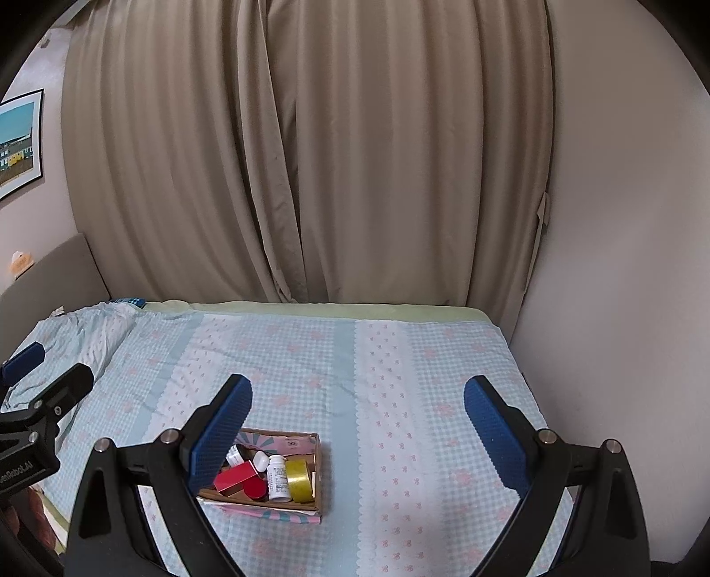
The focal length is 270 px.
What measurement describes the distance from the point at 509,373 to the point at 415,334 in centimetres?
33.5

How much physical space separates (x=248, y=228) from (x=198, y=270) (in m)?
0.306

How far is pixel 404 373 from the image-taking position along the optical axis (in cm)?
74.5

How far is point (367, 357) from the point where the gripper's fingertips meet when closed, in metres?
0.680

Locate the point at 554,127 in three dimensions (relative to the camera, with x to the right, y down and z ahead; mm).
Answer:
(676, -593, 599)

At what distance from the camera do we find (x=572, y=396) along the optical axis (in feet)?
1.969

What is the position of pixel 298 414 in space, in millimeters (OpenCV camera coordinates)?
(-144, 285, 637)

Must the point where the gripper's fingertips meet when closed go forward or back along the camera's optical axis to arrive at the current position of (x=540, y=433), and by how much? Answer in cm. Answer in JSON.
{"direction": "back", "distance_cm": 5.9}

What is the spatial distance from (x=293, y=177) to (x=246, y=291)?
19.36 inches

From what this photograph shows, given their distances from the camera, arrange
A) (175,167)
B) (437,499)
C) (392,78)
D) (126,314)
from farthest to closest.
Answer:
(126,314), (175,167), (392,78), (437,499)

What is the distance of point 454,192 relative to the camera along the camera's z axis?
31.68 inches

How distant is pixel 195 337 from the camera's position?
0.851 m

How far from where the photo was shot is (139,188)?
0.771m

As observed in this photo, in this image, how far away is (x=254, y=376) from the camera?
0.732 metres

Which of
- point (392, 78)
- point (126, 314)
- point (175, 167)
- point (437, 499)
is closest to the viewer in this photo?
point (437, 499)

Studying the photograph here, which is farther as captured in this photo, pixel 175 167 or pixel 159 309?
pixel 159 309

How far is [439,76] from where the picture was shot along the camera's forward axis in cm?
57.5

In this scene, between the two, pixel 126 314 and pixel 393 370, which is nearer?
pixel 393 370

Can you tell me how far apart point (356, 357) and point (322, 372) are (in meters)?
0.111

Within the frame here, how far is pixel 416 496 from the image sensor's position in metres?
0.459

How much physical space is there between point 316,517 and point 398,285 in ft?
2.601

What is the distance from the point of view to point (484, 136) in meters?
0.705

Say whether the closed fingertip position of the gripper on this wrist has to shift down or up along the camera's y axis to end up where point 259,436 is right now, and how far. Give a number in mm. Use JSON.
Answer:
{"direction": "down", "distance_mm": 250}

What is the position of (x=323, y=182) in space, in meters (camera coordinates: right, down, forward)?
(-0.105, -0.386, 0.825)

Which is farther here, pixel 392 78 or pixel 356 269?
pixel 356 269

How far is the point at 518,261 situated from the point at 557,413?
21.67 inches

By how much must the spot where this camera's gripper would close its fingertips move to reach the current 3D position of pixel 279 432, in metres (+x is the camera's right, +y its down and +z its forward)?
(-0.158, 0.235, 0.376)
